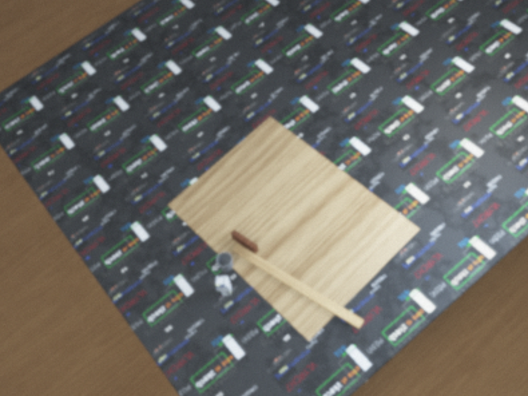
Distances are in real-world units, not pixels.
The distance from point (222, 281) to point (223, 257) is 0.08 m.
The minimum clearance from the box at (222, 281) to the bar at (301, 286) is 0.06 m.
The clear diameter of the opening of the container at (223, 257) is 0.03 m.
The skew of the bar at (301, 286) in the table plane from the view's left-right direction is 34°.
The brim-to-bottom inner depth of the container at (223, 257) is 0.03 m.
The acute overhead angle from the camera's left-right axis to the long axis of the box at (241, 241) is 37°.
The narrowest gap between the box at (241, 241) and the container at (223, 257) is 0.04 m.
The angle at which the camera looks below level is 61°.
